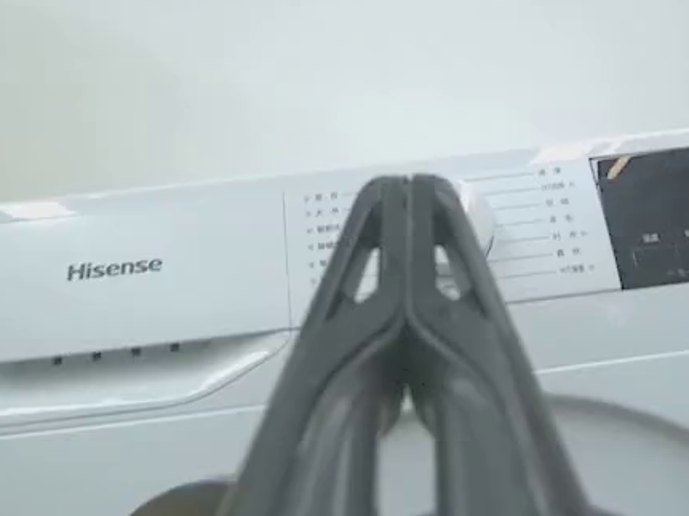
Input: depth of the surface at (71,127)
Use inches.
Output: ~35.9 inches
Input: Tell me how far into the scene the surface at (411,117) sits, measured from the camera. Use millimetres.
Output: ~860 millimetres
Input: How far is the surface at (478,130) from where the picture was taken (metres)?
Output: ~0.850 metres
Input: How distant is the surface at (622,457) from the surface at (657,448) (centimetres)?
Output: ~2.1 centimetres
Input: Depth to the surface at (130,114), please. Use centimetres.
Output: ~90.1 centimetres
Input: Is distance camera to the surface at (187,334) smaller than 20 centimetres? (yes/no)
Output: No
